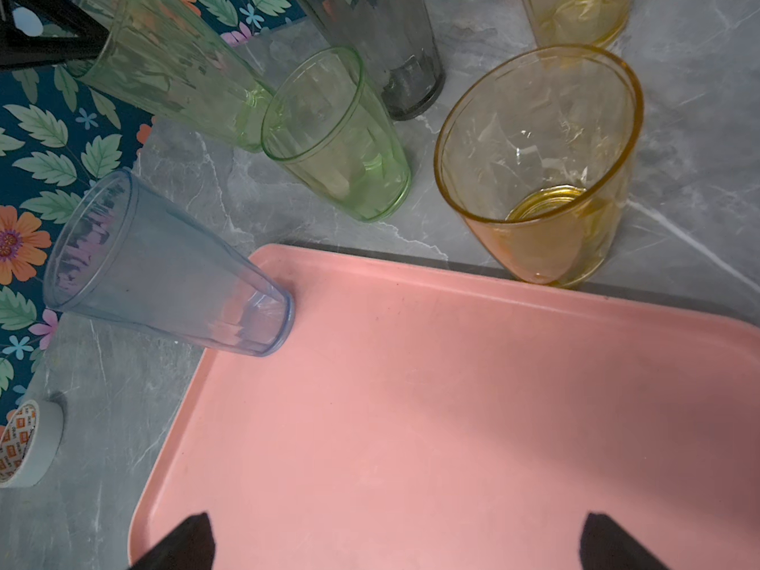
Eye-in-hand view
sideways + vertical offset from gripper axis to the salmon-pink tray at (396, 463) right: 0.005 metres, then down: 0.093 metres
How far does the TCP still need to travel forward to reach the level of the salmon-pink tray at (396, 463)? about 0.109 metres
